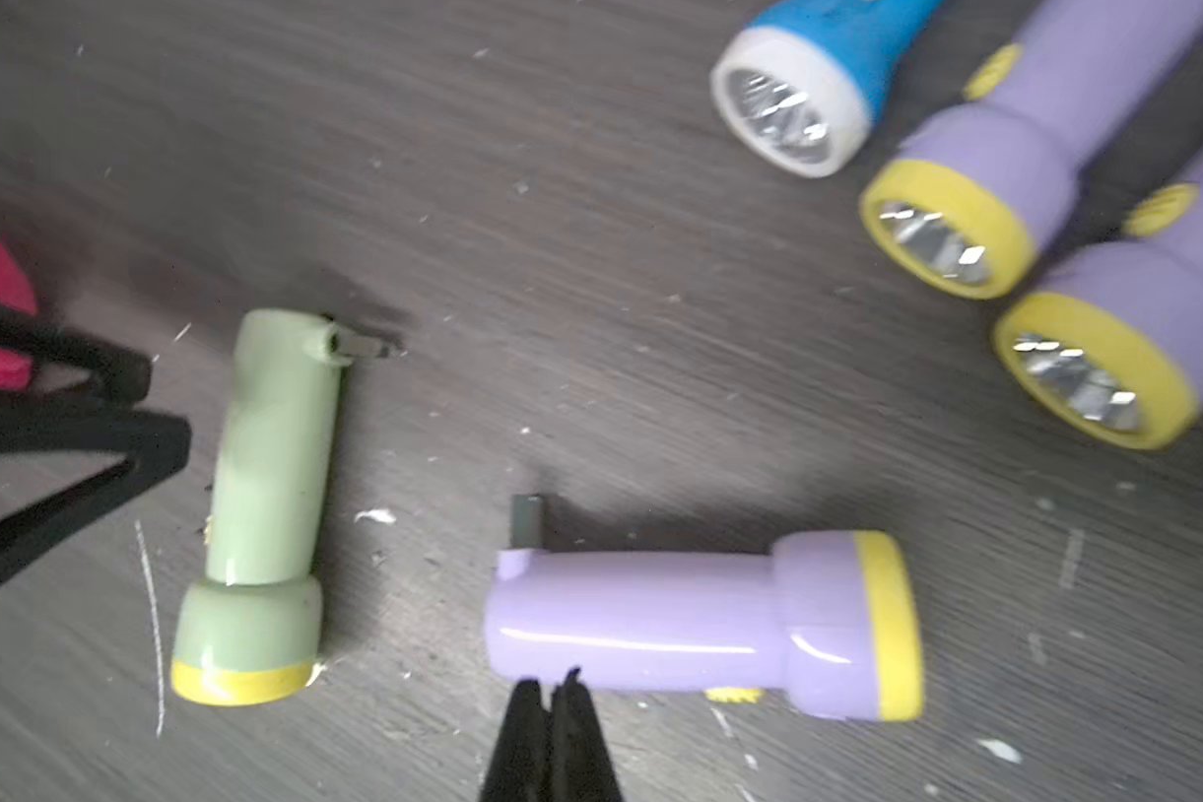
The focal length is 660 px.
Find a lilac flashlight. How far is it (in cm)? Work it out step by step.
Pixel: (801, 619)
Opposite edges: (492, 587), (918, 631)
Size in pixels = sqrt((918 - 492)**2 + (631 - 587)**2) = 428 px
Real size ~ 11.7 cm
Depth = focal length * real size / size in pixels = 660 * 11.7 / 428 = 18.0 cm
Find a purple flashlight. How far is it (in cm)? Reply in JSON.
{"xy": [1123, 344], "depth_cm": 15.9}
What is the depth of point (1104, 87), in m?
0.172
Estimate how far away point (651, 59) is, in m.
0.243
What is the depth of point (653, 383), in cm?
23.1
